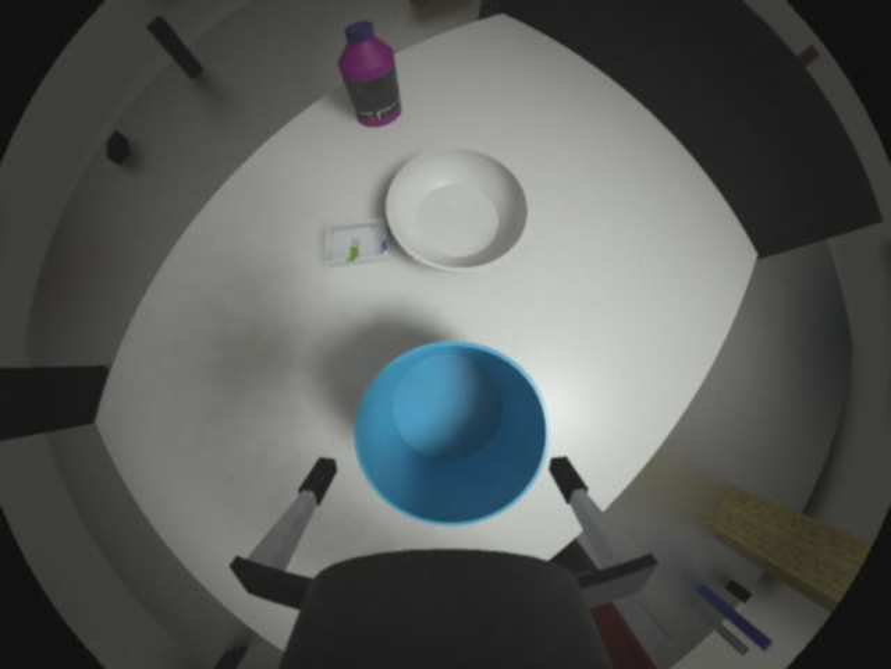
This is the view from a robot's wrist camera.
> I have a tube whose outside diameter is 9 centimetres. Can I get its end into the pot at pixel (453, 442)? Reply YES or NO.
YES
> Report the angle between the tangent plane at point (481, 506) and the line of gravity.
1 degree
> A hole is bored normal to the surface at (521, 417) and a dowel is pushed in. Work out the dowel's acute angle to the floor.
4 degrees
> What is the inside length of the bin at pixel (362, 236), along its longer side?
6 centimetres
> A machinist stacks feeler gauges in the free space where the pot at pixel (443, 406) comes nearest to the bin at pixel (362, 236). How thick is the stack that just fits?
11 centimetres
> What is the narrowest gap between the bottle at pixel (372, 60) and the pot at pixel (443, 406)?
29 centimetres
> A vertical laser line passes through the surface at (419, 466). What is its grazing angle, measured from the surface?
7 degrees
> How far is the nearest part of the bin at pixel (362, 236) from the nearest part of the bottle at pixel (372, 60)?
15 centimetres
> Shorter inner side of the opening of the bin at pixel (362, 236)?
4 centimetres
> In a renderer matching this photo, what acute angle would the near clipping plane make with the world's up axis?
87 degrees
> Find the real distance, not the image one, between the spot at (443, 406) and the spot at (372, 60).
38 centimetres
